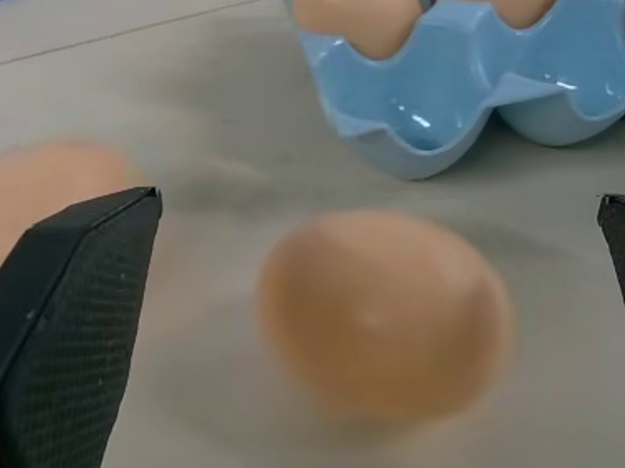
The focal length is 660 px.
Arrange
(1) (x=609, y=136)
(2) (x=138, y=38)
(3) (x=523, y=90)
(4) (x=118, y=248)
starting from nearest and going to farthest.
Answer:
(4) (x=118, y=248), (3) (x=523, y=90), (1) (x=609, y=136), (2) (x=138, y=38)

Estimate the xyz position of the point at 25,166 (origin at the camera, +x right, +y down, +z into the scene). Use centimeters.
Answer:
(-6.3, -1.5, 14.2)

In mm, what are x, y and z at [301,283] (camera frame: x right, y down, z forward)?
(-2, 9, 117)

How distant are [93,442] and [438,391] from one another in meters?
0.057

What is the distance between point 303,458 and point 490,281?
4.7 centimetres

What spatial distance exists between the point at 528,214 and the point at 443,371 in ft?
0.254

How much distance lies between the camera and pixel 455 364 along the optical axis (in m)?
0.110

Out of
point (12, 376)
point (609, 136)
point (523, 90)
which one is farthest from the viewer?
point (609, 136)

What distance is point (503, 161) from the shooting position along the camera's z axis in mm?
189

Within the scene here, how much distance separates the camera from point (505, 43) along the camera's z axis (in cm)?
18.8

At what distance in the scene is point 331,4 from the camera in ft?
0.622

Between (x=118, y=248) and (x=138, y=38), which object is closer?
(x=118, y=248)

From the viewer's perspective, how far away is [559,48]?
0.620ft

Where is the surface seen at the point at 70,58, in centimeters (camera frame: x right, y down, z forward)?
(-10.0, -7.3, 26.4)

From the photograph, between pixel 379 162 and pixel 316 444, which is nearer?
pixel 316 444

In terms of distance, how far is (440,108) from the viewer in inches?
7.11

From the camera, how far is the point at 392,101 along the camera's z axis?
0.186 m

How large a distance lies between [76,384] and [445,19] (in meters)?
0.150

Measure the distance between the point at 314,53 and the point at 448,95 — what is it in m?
0.040

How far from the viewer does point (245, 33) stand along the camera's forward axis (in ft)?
0.878

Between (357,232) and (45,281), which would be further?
(357,232)

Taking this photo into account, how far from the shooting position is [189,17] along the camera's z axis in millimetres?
287

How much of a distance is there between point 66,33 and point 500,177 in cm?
20.5
